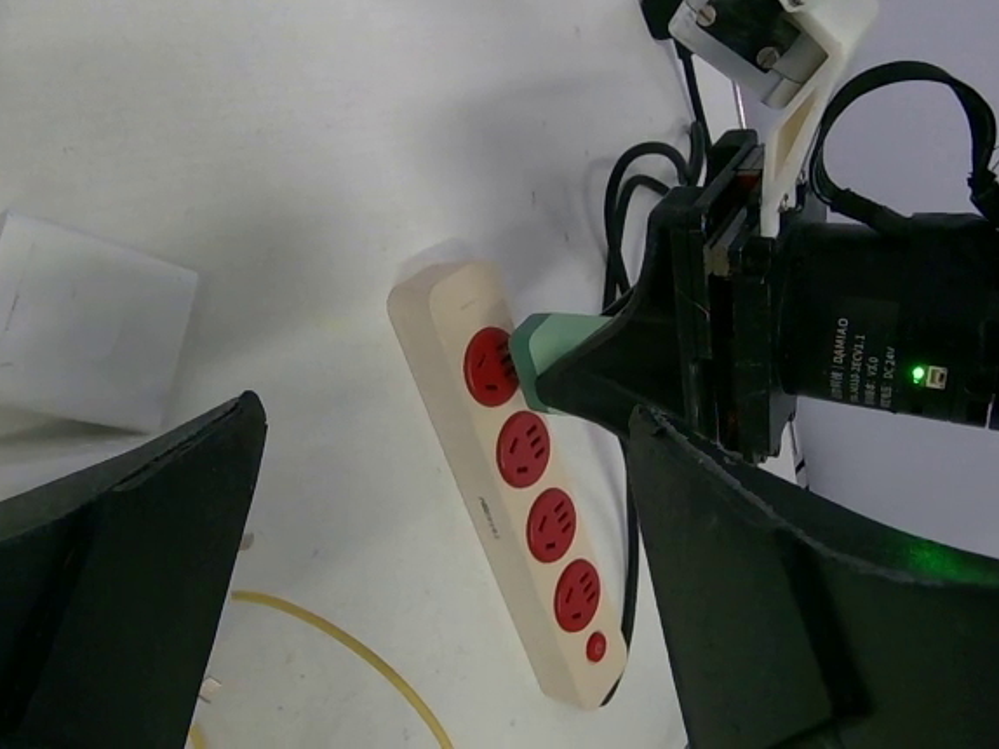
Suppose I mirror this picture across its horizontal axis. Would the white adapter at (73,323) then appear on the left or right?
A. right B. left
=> B. left
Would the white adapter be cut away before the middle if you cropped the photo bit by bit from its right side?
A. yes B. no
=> B. no
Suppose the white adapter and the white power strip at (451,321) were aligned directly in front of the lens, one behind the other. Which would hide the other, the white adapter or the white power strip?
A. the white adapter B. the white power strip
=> A. the white adapter
